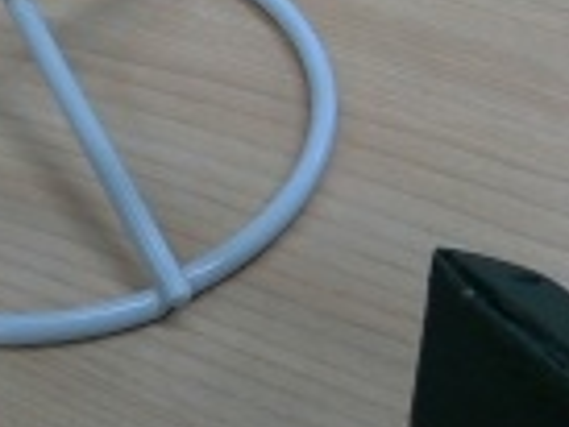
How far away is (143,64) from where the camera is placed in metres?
0.21

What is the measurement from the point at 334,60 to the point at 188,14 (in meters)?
0.04

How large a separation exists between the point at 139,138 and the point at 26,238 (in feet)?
0.12

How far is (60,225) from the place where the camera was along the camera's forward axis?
17.4cm

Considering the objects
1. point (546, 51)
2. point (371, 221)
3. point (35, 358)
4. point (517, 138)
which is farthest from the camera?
point (546, 51)

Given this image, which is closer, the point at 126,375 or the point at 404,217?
the point at 126,375

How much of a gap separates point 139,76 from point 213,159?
31 millimetres

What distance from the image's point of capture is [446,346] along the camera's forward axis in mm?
100

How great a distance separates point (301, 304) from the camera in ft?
0.56

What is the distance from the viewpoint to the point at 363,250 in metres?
0.18

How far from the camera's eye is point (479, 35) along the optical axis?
230 millimetres

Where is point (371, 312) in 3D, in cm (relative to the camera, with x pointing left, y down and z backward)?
(-1.5, 1.8, -17.1)

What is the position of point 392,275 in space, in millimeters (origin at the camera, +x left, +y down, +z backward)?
(-19, 12, -177)

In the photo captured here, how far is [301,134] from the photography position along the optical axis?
0.20 meters

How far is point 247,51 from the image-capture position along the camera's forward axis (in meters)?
0.22

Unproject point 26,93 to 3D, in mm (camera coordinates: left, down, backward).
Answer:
(58, -28, -199)

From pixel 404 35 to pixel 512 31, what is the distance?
2.6 centimetres

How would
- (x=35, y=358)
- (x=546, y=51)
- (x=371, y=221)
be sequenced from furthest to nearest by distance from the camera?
(x=546, y=51)
(x=371, y=221)
(x=35, y=358)

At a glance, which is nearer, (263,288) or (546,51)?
(263,288)

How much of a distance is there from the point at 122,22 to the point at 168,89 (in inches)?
1.04

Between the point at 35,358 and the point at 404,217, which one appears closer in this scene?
the point at 35,358

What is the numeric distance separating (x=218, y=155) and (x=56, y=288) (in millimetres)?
48

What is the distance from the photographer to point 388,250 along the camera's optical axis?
18.1cm
